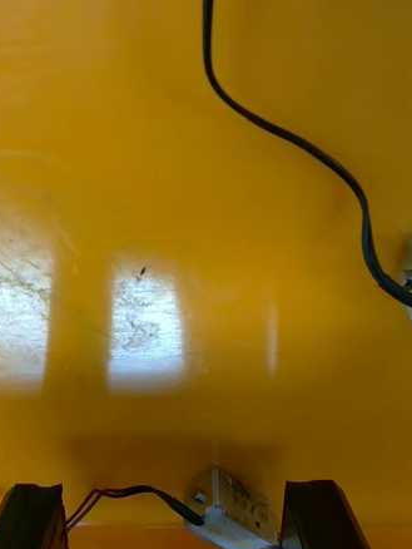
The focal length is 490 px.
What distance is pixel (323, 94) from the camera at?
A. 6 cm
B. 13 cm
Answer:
A. 6 cm
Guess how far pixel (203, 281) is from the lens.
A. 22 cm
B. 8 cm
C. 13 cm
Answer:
B. 8 cm
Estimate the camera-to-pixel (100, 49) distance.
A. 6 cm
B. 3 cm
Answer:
A. 6 cm
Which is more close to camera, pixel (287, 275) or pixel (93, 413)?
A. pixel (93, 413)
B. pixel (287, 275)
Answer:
B. pixel (287, 275)
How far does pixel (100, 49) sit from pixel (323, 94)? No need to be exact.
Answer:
3 cm
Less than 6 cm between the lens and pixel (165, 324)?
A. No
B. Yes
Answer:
A. No
